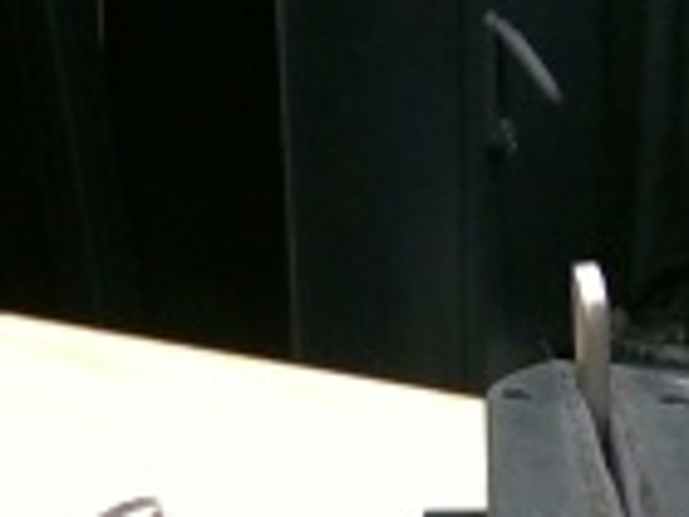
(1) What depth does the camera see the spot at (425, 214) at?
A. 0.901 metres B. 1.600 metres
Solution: B
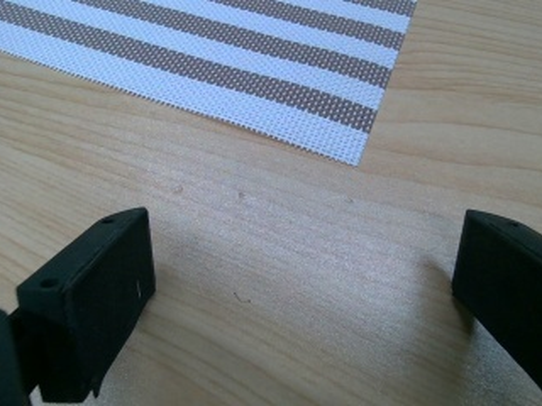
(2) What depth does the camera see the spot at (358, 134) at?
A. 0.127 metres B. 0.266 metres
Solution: A
